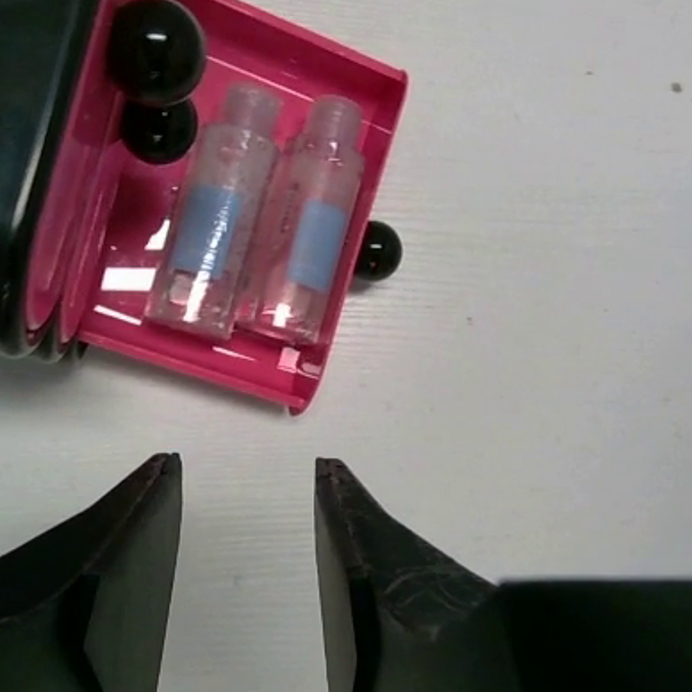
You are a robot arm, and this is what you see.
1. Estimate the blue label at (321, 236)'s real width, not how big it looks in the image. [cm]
Something like 2.2 centimetres.
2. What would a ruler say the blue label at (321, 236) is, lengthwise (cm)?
Roughly 3.9 centimetres at its longest.
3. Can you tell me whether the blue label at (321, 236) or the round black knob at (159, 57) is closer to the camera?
I'd say the round black knob.
